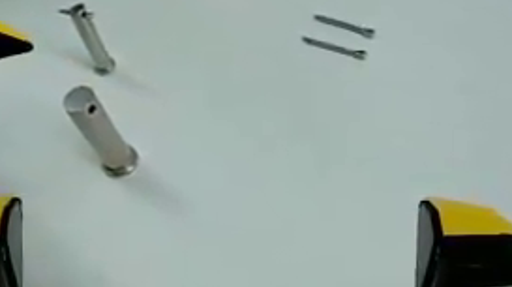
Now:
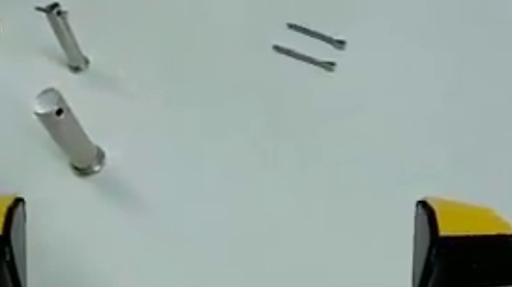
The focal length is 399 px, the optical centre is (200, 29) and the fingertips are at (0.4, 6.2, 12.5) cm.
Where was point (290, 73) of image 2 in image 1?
[319, 64]
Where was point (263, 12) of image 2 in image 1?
[287, 6]
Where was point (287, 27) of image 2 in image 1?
[315, 18]
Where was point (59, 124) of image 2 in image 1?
[91, 123]
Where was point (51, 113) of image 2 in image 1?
[83, 111]
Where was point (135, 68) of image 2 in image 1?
[160, 68]
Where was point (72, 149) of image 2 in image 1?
[104, 149]
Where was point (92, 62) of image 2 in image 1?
[118, 64]
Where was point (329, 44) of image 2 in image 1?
[357, 33]
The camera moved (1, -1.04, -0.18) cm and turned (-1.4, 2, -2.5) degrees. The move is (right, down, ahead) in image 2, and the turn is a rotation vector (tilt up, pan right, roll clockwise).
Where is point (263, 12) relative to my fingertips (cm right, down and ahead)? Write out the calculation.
Match in image 1: (287, 6)
Lens distortion: small
With the camera's turn undone = (287, 6) rotated by (1.4, -2, 2.5) degrees = (274, 0)
Parallax in y = 0 - 12 = -12 px
Pixels from centre = 0 - 29 = -29 px
Depth = (focal length * move down - pixels from centre * move ahead) / parallax = (399 * (-1.04) - (-29) * (-0.18)) / (-12) = (-414.96 - 5.22) / (-12) = -420.18 / (-12) = 35.0 cm
Right of the camera = (x - centre x) * depth / focal length = (263 - 200) * 35.0 / 399 = 5.5 cm
Down from the camera = (y - centre y) * depth / focal length = (12 - 29) * 35.0 / 399 = -1.5 cm
Offset = (right, down, depth) - fingertips = (5.5, -1.5, 35.0) - (0.4, 6.2, 12.5) = (5.1, -7.7, 22.5) cm
Between the fingers? no
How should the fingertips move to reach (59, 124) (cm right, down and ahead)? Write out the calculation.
Match in image 1: (91, 123)
Lens distortion: too large to triangulate
Estimated depth: about 21.2 cm
Right of the camera: about -8.0 cm
Down from the camera: about 5.4 cm
Offset = (right, down, depth) - fingertips = (-8.0, 5.4, 21.2) - (0.4, 6.2, 12.5) = (-8.4, -0.8, 8.7) cm
Between the fingers? no
